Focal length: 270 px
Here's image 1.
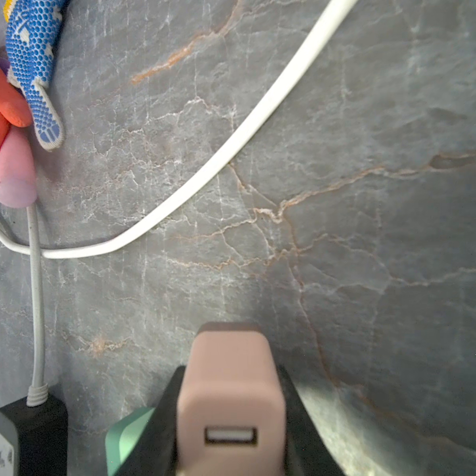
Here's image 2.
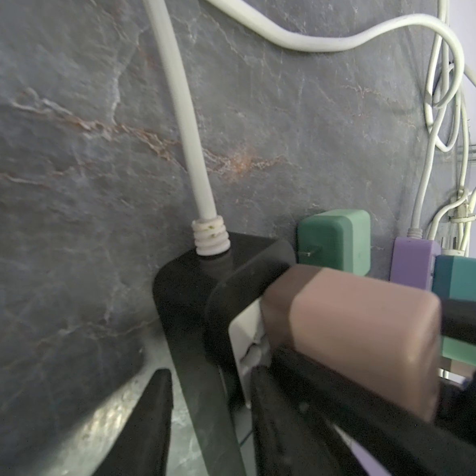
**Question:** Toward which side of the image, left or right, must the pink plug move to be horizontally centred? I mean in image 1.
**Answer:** right

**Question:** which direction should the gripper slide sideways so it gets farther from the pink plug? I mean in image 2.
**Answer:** left

